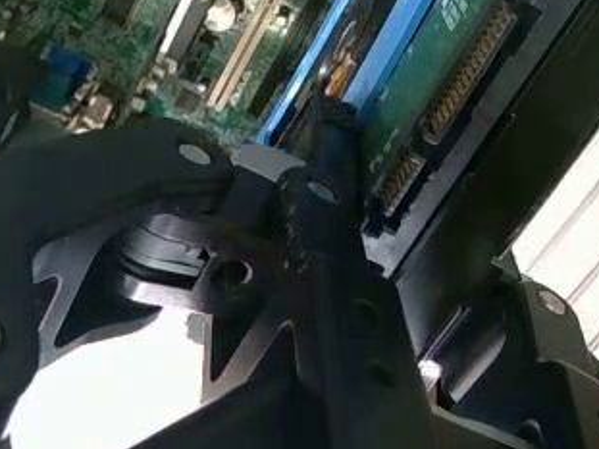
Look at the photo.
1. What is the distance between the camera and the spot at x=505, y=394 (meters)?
around 0.111 m
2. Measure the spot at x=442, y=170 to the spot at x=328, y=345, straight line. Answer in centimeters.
around 4.8 cm
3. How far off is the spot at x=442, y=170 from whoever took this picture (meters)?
around 0.120 m
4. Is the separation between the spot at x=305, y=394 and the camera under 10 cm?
yes
